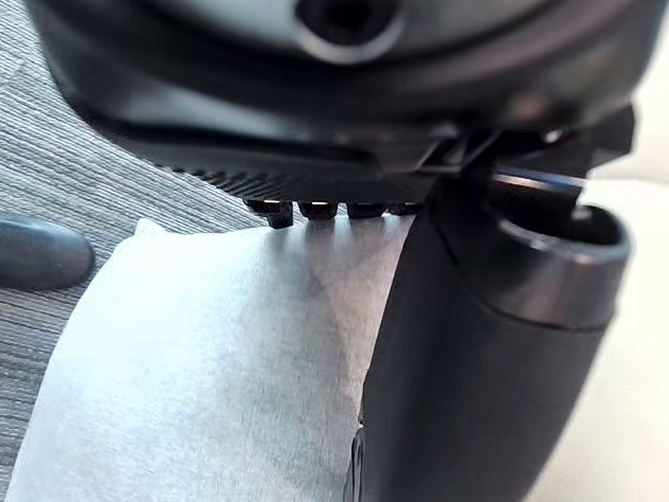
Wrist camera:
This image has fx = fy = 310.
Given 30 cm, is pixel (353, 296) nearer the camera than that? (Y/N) Y.
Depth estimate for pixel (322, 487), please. 9.9 cm.
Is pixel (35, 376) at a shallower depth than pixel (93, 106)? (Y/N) N.
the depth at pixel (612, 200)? 15.8 cm.
